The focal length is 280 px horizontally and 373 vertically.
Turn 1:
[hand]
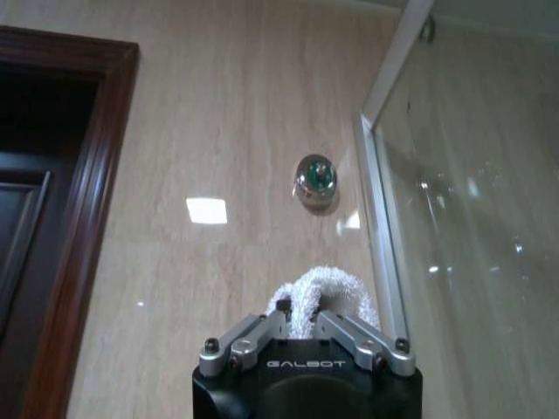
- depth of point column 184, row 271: 42 cm
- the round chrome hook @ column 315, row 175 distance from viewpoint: 48 cm
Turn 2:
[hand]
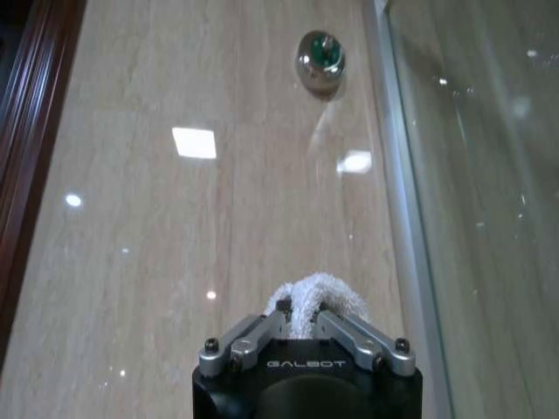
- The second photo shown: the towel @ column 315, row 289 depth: 19 cm
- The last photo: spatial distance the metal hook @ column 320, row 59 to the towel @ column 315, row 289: 37 cm
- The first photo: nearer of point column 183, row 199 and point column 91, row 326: Point column 91, row 326
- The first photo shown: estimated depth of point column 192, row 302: 40 cm
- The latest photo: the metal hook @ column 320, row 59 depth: 48 cm
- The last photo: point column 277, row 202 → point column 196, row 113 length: 16 cm
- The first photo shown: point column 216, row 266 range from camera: 42 cm
